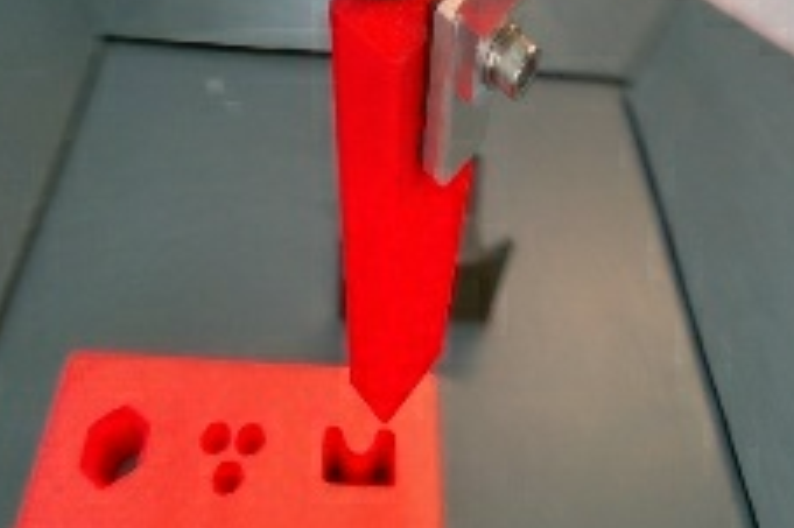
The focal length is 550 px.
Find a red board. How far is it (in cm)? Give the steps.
Position in the image: (162, 491)
Endpoints: (22, 512), (438, 512)
Size in pixels = 438 - 22 = 416 px
Physical size: about 22.6 cm
Depth = focal length * physical size / size in pixels = 550 * 22.6 / 416 = 29.9 cm
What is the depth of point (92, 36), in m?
0.543
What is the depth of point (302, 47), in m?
0.559
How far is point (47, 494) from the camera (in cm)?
29.7
